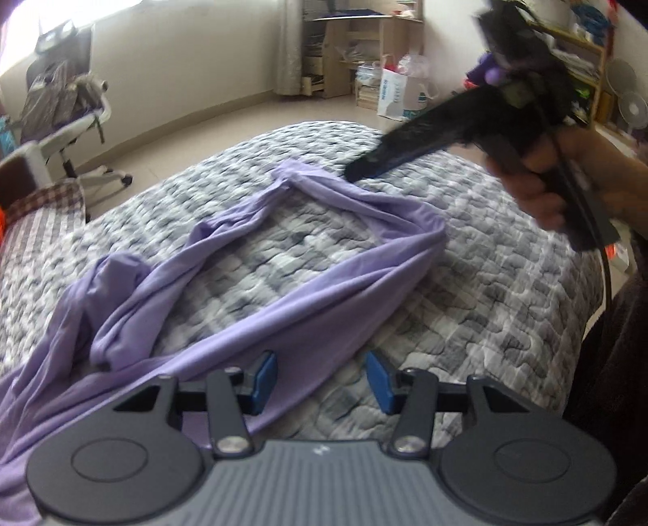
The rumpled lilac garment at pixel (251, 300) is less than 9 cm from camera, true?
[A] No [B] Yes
A

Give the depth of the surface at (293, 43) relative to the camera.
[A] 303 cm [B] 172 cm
B

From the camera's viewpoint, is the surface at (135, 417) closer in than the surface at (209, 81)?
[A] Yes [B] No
A

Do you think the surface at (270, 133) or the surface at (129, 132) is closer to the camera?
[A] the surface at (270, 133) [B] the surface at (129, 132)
A

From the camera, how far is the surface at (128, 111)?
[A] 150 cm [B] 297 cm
A

